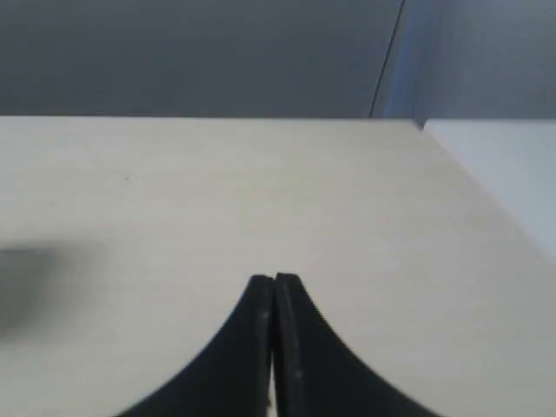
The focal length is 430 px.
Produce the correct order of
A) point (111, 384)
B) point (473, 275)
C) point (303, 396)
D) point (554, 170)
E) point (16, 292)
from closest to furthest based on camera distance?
point (303, 396)
point (111, 384)
point (16, 292)
point (473, 275)
point (554, 170)

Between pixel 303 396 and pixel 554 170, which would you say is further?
pixel 554 170

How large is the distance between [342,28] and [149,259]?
0.63m

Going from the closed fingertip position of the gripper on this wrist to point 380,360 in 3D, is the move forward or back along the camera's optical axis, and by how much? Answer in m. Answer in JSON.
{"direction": "forward", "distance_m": 0.203}

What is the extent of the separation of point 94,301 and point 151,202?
0.14 metres

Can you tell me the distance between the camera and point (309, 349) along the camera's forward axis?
0.260 ft

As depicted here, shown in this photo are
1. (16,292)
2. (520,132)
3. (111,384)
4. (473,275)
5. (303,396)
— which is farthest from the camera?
(520,132)

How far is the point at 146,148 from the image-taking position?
56.4 centimetres

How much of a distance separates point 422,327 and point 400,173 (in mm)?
258

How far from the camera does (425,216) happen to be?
1.597 feet

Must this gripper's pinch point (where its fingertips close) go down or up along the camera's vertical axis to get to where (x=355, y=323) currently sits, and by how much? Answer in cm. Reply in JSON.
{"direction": "down", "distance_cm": 7.7}

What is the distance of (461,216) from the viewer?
1.616 feet

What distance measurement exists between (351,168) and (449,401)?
0.32m

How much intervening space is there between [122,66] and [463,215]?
0.63 metres

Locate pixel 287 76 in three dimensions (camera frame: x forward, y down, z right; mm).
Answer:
(856, -227, 20)

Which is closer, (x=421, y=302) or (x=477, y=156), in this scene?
(x=421, y=302)

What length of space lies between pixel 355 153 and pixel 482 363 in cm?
33.4

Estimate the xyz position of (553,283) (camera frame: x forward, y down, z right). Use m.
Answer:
(0.410, 0.089, 0.262)

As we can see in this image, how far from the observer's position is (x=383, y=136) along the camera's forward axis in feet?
2.17

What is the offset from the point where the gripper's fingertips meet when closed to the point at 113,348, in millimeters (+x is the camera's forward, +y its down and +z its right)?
(191, 83, -117)

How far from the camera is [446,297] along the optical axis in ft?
1.26

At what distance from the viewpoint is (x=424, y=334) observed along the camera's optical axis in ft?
1.14

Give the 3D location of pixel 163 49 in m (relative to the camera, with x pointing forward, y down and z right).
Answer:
(0.792, -0.258, -0.209)

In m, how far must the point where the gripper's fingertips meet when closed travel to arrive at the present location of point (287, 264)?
0.28

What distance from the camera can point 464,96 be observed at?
85.6cm

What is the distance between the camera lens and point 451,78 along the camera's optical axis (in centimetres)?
86.2

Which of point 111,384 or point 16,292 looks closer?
point 111,384
